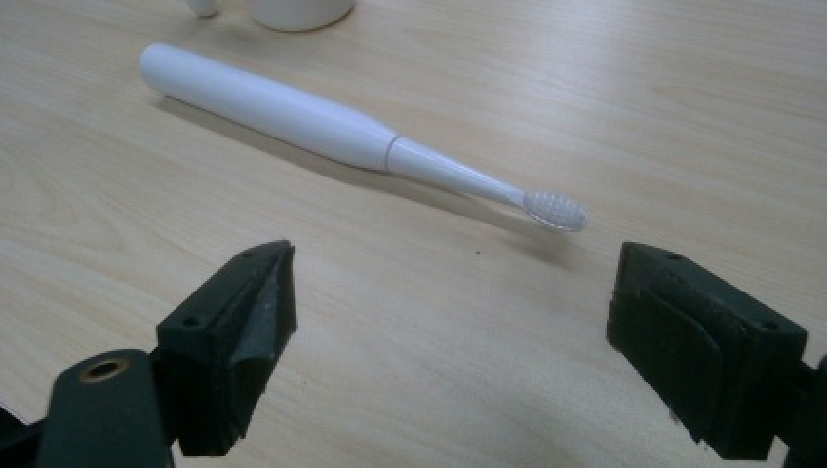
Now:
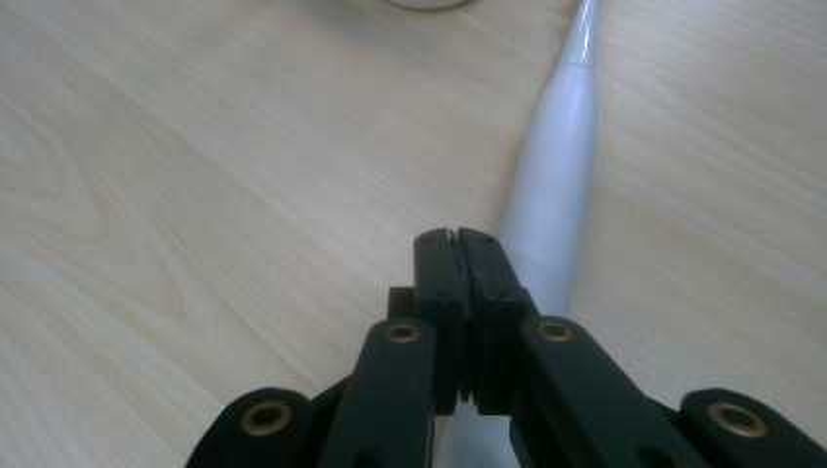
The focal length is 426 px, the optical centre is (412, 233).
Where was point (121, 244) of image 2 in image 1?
[67, 213]
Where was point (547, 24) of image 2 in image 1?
[396, 29]
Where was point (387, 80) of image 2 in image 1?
[279, 78]
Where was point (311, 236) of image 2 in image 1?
[226, 181]
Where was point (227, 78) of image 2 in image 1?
[151, 94]
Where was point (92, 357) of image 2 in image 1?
[45, 291]
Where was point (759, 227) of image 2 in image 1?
[556, 122]
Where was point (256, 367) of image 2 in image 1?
[187, 271]
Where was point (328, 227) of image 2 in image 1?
[240, 173]
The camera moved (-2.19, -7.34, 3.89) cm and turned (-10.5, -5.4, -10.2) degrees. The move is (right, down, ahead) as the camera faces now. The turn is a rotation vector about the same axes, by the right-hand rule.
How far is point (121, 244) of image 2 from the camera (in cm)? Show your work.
Match in image 1: (67, 213)
Lens distortion: small
Without the rotation = (67, 213) rotated by (10.5, 5.4, 10.2) degrees = (133, 81)
Parallax in y = 81 - 244 = -163 px
Pixels from centre = 81 - 233 = -152 px
Depth = (focal length * move down - pixels from centre * move ahead) / parallax = (426 * (-7.34) - (-152) * 3.89) / (-163) = (-3126.84 - (-591.28)) / (-163) = -2535.56 / (-163) = 15.6 cm
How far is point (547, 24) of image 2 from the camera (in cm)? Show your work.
Match in image 1: (396, 29)
Lens distortion: small
Without the rotation = (396, 29) rotated by (10.5, 5.4, 10.2) degrees = (485, -74)
Parallax in y = -74 - 24 = -98 px
Pixels from centre = -74 - 233 = -307 px
Depth = (focal length * move down - pixels from centre * move ahead) / parallax = (426 * (-7.34) - (-307) * 3.89) / (-98) = (-3126.84 - (-1194.23)) / (-98) = -1932.61 / (-98) = 19.7 cm
